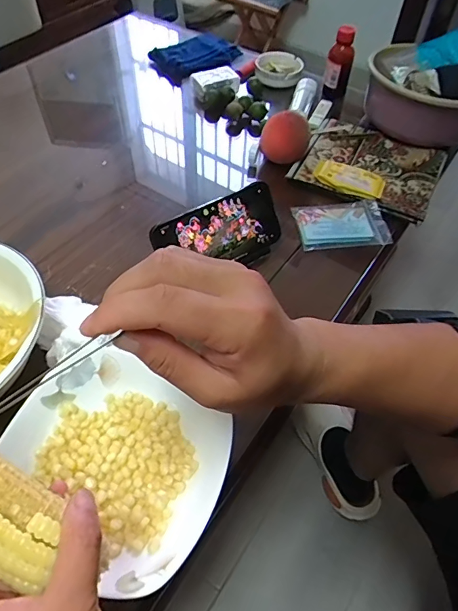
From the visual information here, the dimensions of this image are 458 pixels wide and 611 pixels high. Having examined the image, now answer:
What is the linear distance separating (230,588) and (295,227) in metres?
0.63

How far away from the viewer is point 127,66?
248.5cm

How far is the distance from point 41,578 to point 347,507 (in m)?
0.71

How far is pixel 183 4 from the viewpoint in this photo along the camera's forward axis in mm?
1784

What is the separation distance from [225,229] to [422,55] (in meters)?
0.49

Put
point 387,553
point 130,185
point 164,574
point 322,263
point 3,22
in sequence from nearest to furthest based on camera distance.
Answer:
1. point 164,574
2. point 322,263
3. point 387,553
4. point 3,22
5. point 130,185

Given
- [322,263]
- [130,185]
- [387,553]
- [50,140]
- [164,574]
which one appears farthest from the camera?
[130,185]

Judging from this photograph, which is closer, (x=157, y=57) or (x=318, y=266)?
(x=318, y=266)

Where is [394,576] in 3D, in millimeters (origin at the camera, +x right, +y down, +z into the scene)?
(289, 472, 771)

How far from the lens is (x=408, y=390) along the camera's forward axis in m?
0.31

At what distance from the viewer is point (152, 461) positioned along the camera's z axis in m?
0.38

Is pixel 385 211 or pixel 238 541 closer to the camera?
pixel 385 211

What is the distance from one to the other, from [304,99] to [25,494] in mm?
748

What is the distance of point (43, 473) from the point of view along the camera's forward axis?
368 millimetres

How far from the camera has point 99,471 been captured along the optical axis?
0.37 meters

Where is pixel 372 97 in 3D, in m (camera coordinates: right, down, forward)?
(0.217, -0.315, 0.670)

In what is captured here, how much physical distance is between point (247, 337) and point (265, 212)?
0.35 m

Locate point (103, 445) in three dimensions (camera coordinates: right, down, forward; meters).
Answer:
(-0.109, 0.122, 0.384)

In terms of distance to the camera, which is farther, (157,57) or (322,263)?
(157,57)

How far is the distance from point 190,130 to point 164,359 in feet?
9.00

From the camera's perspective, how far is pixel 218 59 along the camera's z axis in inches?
32.47

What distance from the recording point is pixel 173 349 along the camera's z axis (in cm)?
23.7

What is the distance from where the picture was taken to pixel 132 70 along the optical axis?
8.362 feet
